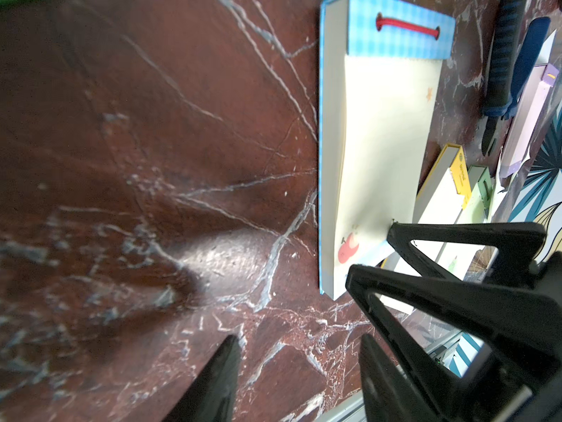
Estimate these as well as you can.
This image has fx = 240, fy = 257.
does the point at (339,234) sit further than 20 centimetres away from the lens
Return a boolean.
False

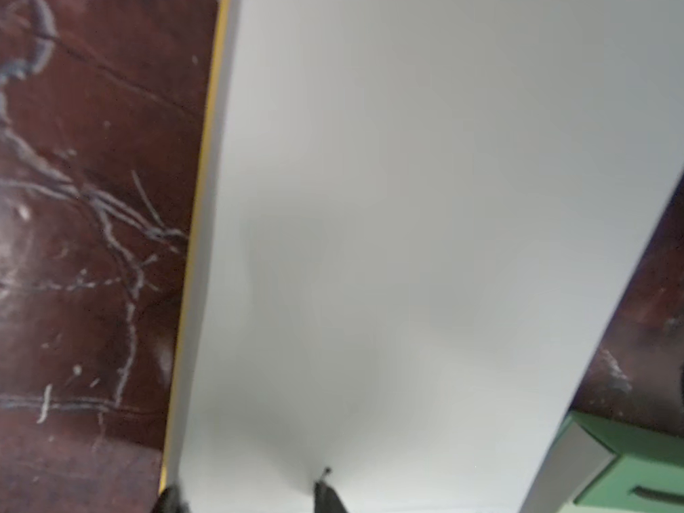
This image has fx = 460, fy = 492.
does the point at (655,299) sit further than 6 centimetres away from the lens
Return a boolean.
True

